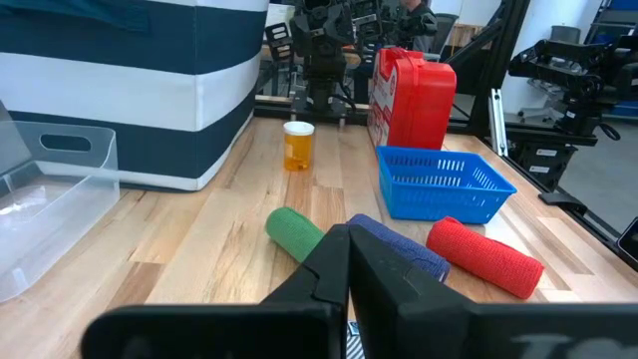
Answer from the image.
the small blue basket located at x=440, y=193 lateral displacement from the fingertips (cm; use signs: + is left)	-13
the small blue basket located at x=440, y=193 forward offset from the fingertips along the approach axis (cm)	25
the red bandage roll located at x=490, y=259 L-R distance from jaws (cm; positive means left)	-15
tool tip to the red bandage roll located at x=490, y=259 along axis (cm)	17
